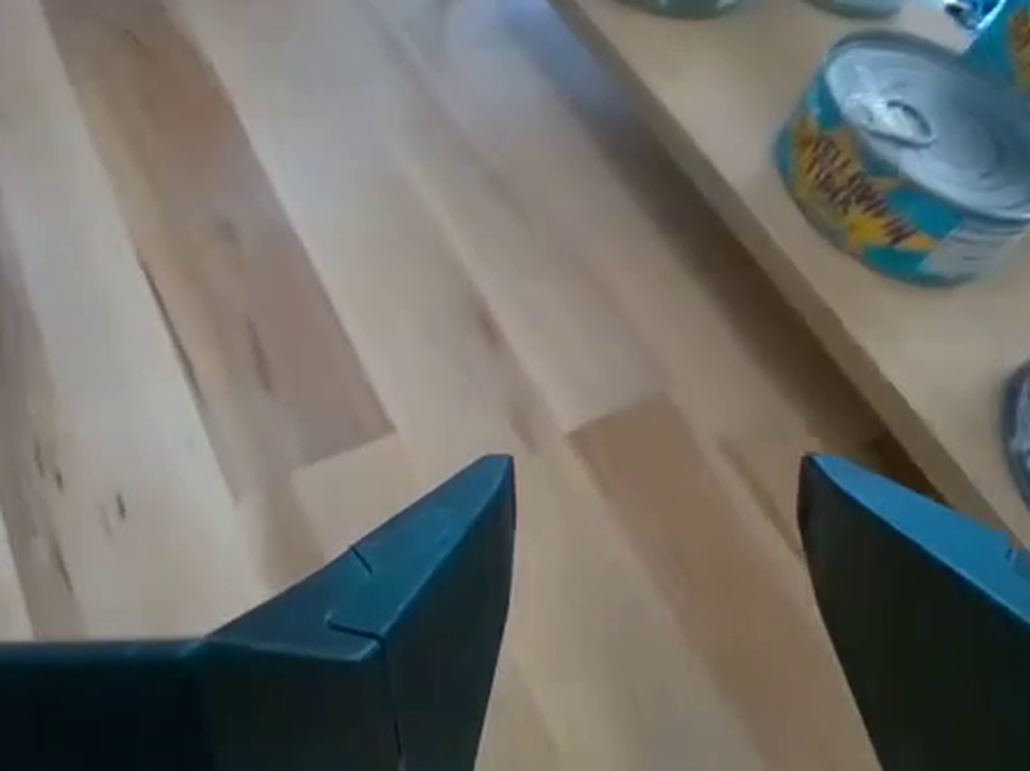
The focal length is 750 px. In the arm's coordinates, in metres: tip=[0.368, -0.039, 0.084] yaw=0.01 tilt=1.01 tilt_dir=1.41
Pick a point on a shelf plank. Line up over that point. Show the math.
Shelf plank: at (771, 239)
Where the gripper would land: (541, 653)
Error right in the image ≈ 0.058 m
Error up in the image ≈ 0.115 m
Image right, in the arm's axes = (cos(yaw), sin(yaw)) = (cos(0.01), sin(0.01)) = (1.000, 0.010)
Image up, in the arm's axes = (-sin(yaw), cos(yaw)) = (-0.010, 1.000)
Move = error right × image right + error up × image up = 0.058 × (1.000, 0.010) + 0.115 × (-0.010, 1.000) = (0.057, 0.116) m
New position = tip + move = (0.368, -0.039) + (0.057, 0.116) = (0.425, 0.077) m
Length of the move = √(0.057² + 0.116²) = 0.129 m
Lined up before the move (within 0.02 m)? 0.129 ≥ 0.02, so no
